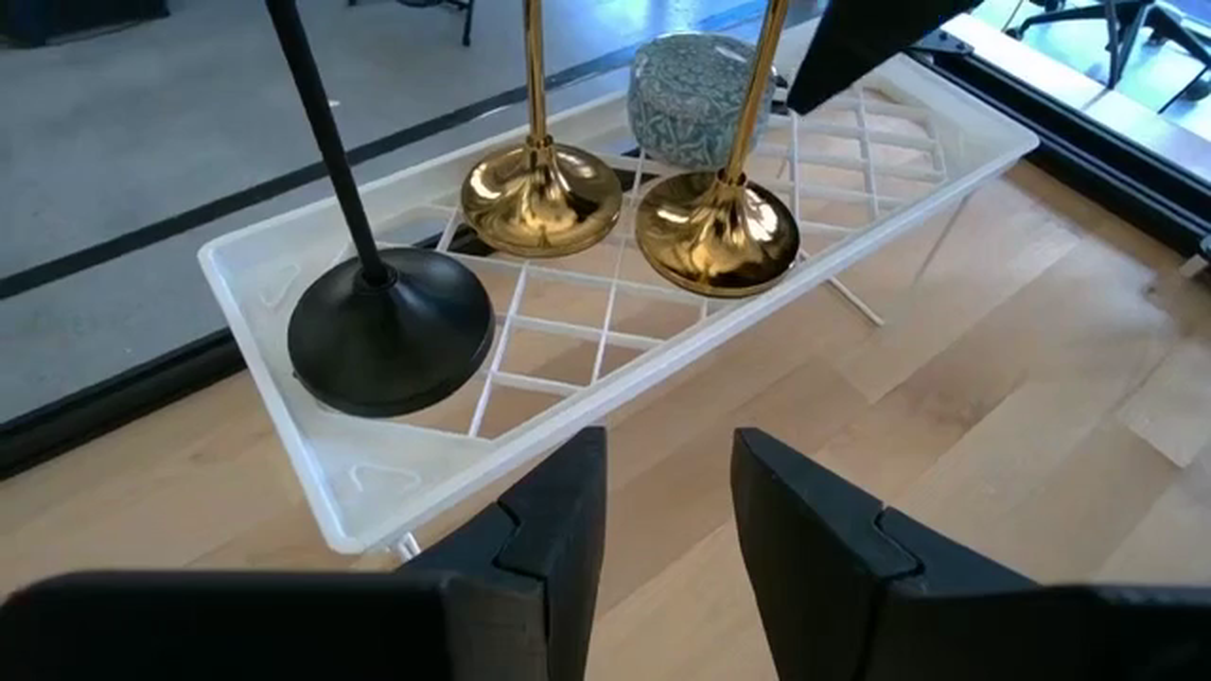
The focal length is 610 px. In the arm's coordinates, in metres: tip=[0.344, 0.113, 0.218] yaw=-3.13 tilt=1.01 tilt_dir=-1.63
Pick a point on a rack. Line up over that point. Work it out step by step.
Rack: pixel (360, 496)
Going straight down, the gripper lands at: (585, 676)
Offset right in the picture ≈ -0.076 m
Offset up in the picture ≈ 0.022 m
Picture right, in the arm's axes = (cos(yaw), sin(yaw)) = (cos(-3.13), sin(-3.13)) = (-1.000, -0.012)
Picture up, in the arm's axes = (-sin(yaw), cos(yaw)) = (0.012, -1.000)
Move = offset right × picture right + offset up × picture up = -0.076 × (-1.000, -0.012) + 0.022 × (0.012, -1.000) = (0.076, -0.021) m
Goal = tip + move = (0.344, 0.113) + (0.076, -0.021) = (0.420, 0.092) m
Length of the move = √(0.076² + (-0.021)²) = 0.079 m
Lined up already (within 0.02 m)? 0.079 ≥ 0.02, so no
